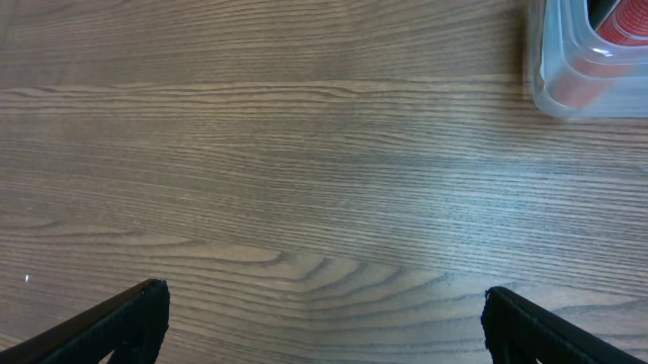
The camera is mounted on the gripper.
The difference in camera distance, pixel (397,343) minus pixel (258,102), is -79 mm.
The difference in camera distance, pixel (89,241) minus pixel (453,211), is 83 mm.
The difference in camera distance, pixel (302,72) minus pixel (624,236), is 94 mm.
